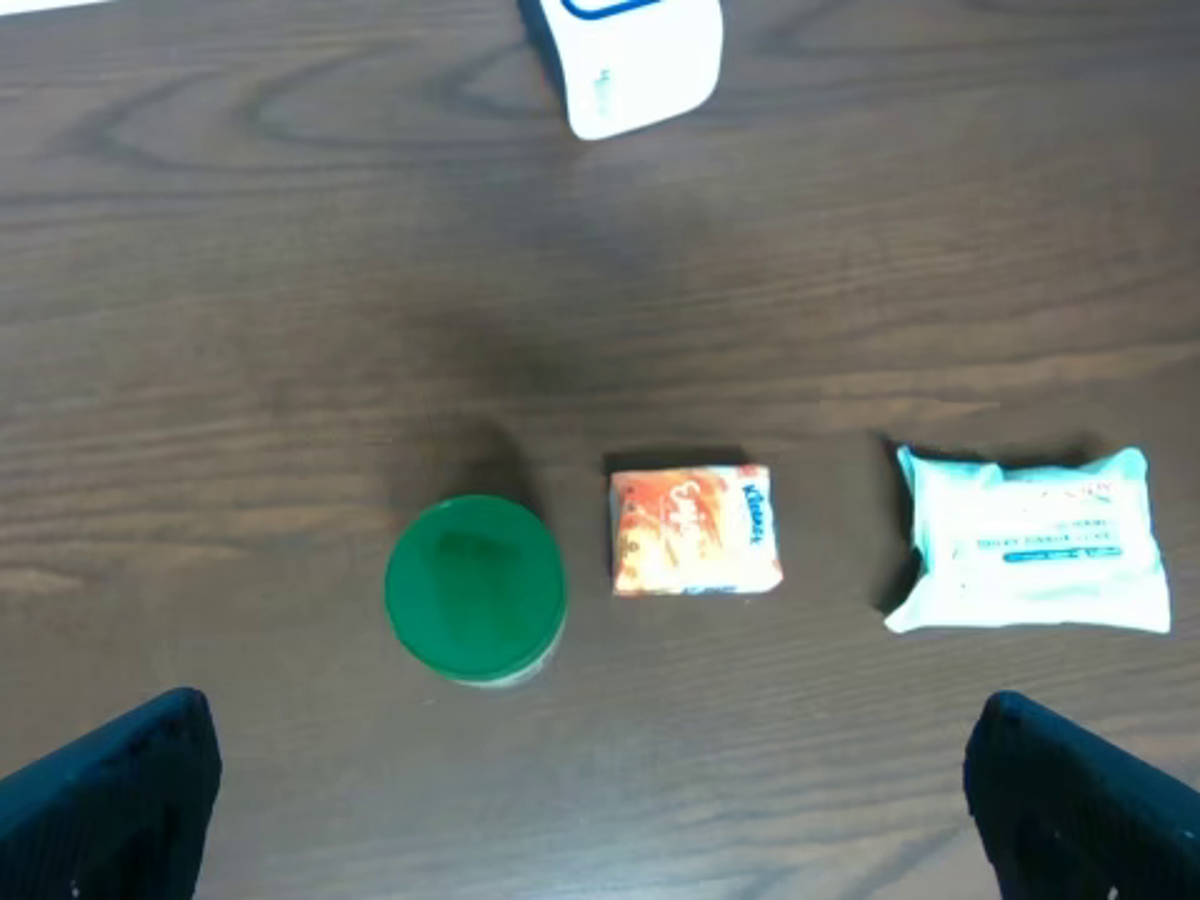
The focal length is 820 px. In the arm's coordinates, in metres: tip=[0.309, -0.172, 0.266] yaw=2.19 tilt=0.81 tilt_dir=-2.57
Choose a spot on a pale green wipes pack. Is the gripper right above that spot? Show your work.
Pale green wipes pack: at (1033, 536)
Going straight down, the gripper lands at: (553, 744)
Offset right in the image ≈ 0.213 m
Offset up in the image ≈ 0.088 m
Image right, in the arm's axes = (cos(yaw), sin(yaw)) = (cos(2.19), sin(2.19)) = (-0.580, 0.814)
Image up, in the arm's axes = (-sin(yaw), cos(yaw)) = (-0.814, -0.580)
Move = offset right × image right + offset up × image up = 0.213 × (-0.580, 0.814) + 0.088 × (-0.814, -0.580) = (-0.195, 0.122) m
New position = tip + move = (0.309, -0.172) + (-0.195, 0.122) = (0.114, -0.050) m
Distance to move = √((-0.195)² + 0.122²) = 0.230 m
Lined up (within 0.02 m)? 0.230 ≥ 0.02, so no
